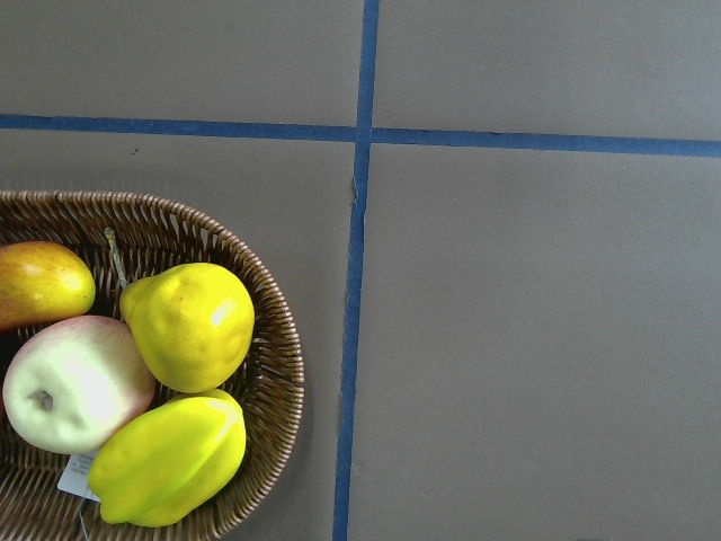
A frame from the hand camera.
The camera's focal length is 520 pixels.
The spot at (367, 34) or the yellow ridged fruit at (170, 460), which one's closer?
The yellow ridged fruit at (170, 460) is in front.
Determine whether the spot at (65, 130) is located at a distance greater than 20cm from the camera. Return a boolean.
true
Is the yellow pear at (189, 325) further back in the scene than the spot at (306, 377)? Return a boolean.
false
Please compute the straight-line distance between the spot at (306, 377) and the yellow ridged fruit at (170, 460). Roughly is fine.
It's about 10cm.
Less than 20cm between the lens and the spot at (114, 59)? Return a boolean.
false
